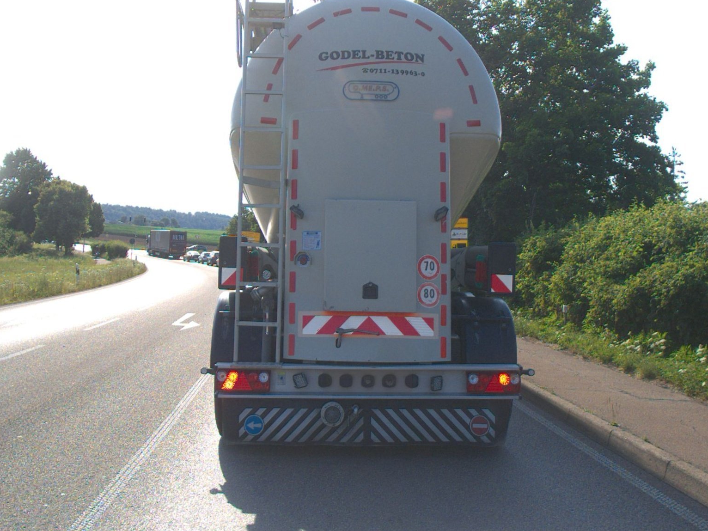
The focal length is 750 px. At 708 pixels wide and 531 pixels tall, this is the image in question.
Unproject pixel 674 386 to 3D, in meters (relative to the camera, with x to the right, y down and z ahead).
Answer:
(3.85, 1.38, 9.04)

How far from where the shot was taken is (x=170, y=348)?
12825mm

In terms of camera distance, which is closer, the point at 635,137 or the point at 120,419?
the point at 120,419

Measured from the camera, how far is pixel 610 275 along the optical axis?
43.6 ft

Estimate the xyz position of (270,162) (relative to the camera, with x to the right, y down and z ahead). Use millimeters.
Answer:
(-738, -862, 6559)

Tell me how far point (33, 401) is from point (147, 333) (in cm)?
711

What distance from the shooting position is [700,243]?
10966 millimetres

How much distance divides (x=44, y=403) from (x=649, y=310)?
8999 millimetres

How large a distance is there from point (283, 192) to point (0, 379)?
485 centimetres

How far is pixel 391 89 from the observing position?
241 inches

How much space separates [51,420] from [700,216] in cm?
983

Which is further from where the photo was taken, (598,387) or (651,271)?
(651,271)

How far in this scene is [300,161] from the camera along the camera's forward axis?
606cm

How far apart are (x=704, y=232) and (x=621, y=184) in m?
15.7

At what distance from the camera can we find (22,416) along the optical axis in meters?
7.20

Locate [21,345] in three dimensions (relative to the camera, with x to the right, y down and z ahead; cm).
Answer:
(-565, 130, 1257)

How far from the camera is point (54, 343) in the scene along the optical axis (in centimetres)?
1299

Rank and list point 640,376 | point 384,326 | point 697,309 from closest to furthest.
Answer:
point 384,326
point 640,376
point 697,309

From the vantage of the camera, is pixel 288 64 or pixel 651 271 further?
pixel 651 271

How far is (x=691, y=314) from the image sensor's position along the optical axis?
10629 mm

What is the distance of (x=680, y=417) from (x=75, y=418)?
5.71 meters

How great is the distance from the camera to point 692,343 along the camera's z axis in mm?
10491

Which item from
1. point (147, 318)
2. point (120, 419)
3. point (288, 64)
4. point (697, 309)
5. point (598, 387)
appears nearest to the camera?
point (288, 64)
